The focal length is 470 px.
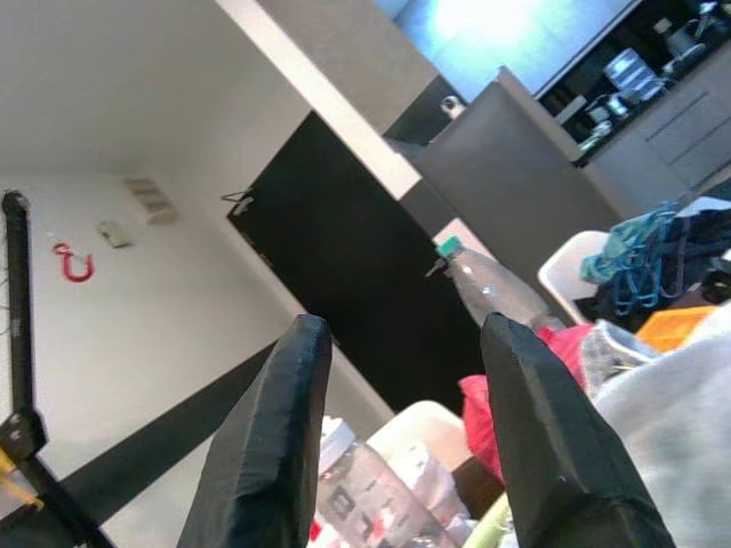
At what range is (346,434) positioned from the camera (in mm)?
438

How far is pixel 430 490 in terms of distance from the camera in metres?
0.555

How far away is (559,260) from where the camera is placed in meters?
1.220

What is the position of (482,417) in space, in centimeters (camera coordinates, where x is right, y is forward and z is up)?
(12.1, 47.9, -15.0)

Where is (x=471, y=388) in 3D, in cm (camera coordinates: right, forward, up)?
(11.4, 50.0, -12.5)

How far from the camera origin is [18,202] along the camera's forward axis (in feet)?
4.362

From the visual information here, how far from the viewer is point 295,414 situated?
2.67 inches

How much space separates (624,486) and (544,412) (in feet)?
0.045

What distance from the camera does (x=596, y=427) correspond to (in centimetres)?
6.8

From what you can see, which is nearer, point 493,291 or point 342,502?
point 342,502

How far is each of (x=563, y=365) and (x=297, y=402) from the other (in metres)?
0.047

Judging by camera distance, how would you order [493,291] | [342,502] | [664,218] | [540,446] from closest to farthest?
[540,446]
[342,502]
[493,291]
[664,218]

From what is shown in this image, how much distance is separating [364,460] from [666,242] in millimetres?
925

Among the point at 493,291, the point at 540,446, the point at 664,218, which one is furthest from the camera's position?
the point at 664,218

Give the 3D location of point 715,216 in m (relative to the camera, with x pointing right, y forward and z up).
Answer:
(0.736, 0.960, 0.120)

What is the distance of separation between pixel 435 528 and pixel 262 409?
1.494 ft

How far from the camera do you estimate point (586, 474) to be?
0.061 m

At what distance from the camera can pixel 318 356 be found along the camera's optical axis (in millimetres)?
84

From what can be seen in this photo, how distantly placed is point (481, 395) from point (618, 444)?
441mm

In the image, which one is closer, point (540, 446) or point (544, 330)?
point (540, 446)

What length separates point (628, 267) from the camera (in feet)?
3.499

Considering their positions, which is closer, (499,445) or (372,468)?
(499,445)

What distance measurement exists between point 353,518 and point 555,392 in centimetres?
41.6
